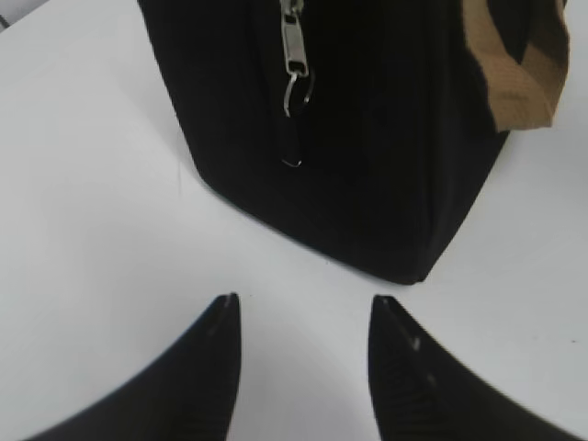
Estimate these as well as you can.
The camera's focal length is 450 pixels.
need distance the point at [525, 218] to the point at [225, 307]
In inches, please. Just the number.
8.9

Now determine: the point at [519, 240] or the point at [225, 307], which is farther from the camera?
point at [519, 240]

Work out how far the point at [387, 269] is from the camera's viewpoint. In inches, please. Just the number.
9.9

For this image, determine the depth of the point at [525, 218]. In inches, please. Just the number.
10.7

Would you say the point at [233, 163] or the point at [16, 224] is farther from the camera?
point at [16, 224]

